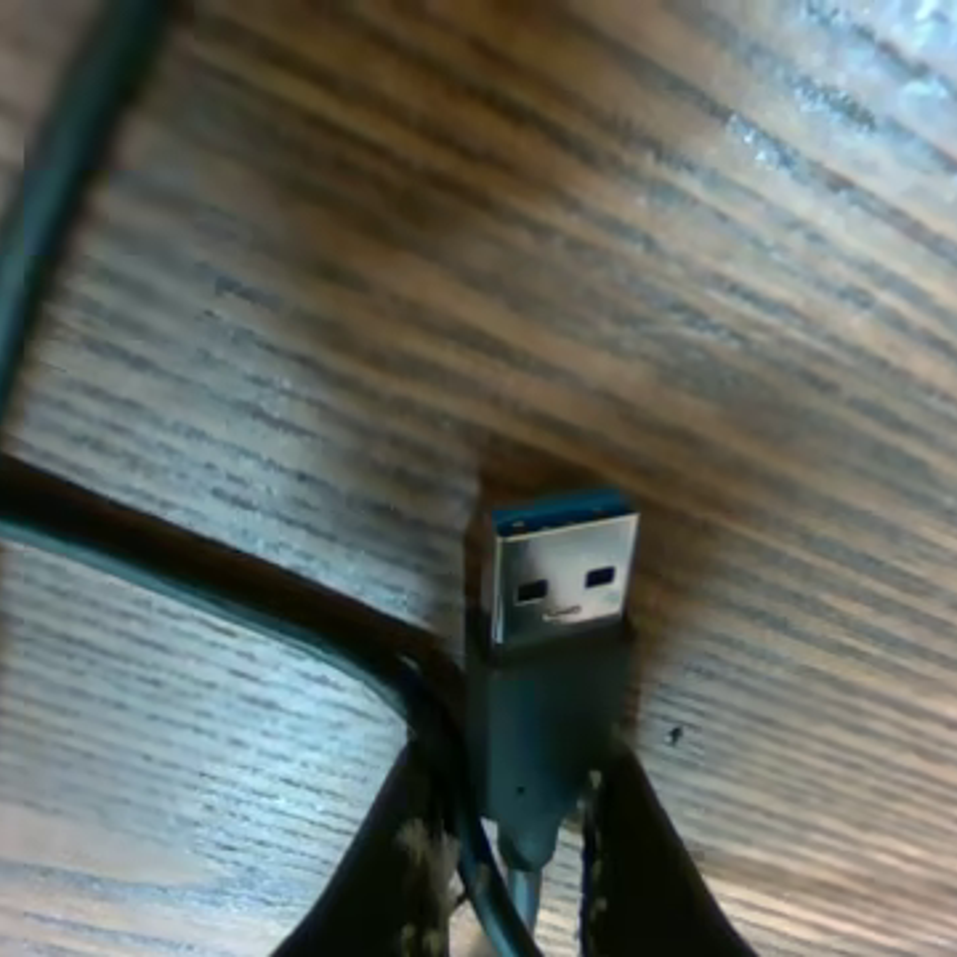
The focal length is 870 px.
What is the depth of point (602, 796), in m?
0.079
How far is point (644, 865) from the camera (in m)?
0.066
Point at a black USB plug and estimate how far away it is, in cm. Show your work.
Location: (548, 623)
Edges: (468, 701), (619, 709)
Size in pixels = sqrt((619 - 468)^2 + (709 - 701)^2) = 151 px
Physical size: about 1.4 cm
Depth = focal length * physical size / size in pixels = 870 * 1.4 / 151 = 8.1 cm
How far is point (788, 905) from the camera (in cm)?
11.0
